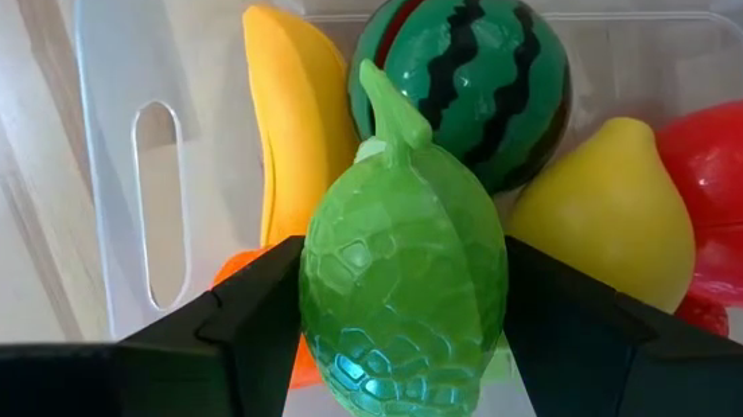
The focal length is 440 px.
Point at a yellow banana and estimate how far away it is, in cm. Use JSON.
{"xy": [298, 66], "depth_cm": 12.6}
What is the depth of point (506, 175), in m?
0.114
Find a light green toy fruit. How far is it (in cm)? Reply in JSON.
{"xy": [405, 273], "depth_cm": 7.7}
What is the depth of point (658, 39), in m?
0.150
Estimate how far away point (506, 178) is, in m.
0.114
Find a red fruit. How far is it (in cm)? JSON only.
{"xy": [728, 145], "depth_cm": 10.8}
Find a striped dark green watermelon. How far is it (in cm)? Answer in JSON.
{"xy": [467, 51], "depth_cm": 10.4}
